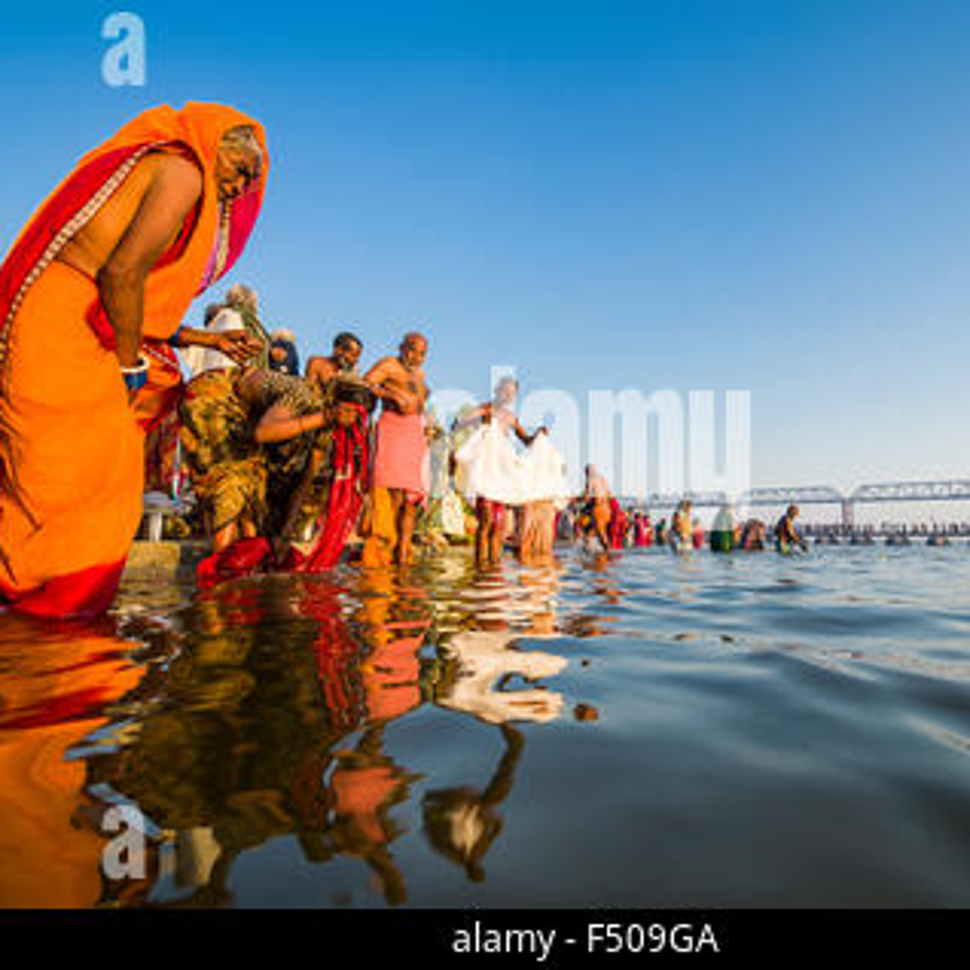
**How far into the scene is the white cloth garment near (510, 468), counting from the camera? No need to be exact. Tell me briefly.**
The white cloth garment near (510, 468) lies at roughly 5.0 meters from the camera.

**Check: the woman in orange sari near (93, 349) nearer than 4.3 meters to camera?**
yes

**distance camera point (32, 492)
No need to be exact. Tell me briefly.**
The estimated depth of point (32, 492) from the camera is 1.9 meters.

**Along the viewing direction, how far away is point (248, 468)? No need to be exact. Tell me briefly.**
Relative to the camera, point (248, 468) sits at a depth of 3.3 meters.

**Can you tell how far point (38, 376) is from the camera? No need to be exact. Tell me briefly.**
The distance between the lens and point (38, 376) is 1.8 meters.

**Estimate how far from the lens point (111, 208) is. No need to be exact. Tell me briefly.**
Point (111, 208) has a depth from the camera of 1.9 meters.

